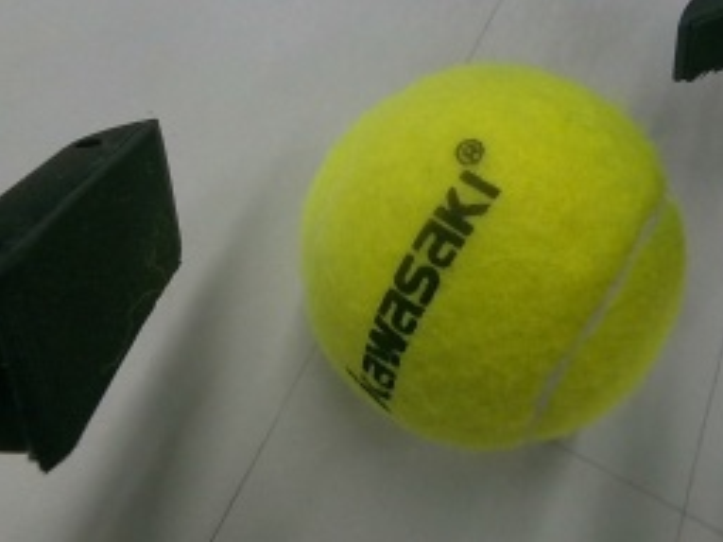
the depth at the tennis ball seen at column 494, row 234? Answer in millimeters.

Approximately 82 mm

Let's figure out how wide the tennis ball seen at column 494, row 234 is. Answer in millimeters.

Approximately 59 mm

